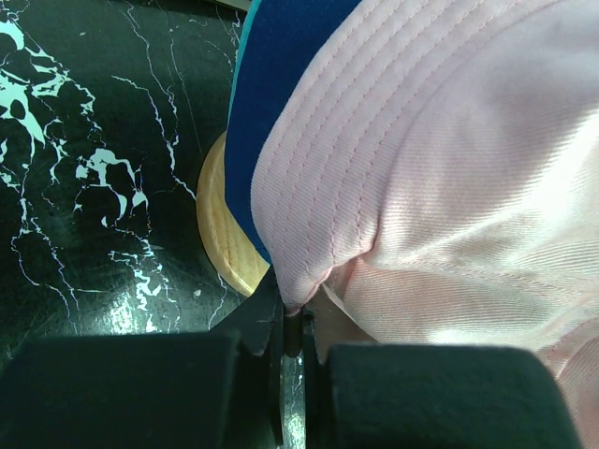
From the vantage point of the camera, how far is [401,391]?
38 mm

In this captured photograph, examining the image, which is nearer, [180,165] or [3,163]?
[3,163]

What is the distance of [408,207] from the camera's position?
3.43 inches

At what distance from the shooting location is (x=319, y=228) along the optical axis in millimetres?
95

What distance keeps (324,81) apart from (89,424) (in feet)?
0.300

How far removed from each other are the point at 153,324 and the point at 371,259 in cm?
18.4

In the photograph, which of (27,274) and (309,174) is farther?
(27,274)

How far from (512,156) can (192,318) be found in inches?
8.72

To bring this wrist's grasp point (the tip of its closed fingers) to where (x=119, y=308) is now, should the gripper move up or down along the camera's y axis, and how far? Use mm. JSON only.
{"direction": "down", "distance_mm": 29}

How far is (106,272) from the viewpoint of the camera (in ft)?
0.705

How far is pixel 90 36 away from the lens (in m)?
0.210

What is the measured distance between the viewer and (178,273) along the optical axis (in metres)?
0.242

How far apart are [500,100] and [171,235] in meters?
0.207

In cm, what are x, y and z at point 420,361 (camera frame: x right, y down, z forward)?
(1.3, 1.5, 4.0)

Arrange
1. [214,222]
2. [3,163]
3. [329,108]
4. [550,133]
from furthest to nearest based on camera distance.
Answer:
[214,222] → [3,163] → [329,108] → [550,133]

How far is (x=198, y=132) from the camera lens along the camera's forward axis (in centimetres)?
25.1

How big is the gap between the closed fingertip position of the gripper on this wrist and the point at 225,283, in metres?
0.128

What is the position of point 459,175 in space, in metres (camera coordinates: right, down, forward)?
(0.036, -0.012, 0.083)

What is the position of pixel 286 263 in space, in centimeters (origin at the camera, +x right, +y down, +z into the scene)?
(-0.4, 1.0, 9.9)

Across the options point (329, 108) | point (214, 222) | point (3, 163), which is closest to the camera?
point (329, 108)

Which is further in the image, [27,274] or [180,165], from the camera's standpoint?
[180,165]

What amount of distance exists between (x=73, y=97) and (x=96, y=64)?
2.5 centimetres

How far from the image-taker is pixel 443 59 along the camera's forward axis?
8.9 centimetres

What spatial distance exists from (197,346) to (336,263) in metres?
0.059

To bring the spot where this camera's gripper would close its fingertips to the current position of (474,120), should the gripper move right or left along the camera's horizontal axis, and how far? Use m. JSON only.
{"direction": "right", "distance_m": 0.042}

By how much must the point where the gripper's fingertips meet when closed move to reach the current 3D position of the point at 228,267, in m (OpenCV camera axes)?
(-0.047, 0.008, 0.097)

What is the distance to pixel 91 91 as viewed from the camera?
21.0cm
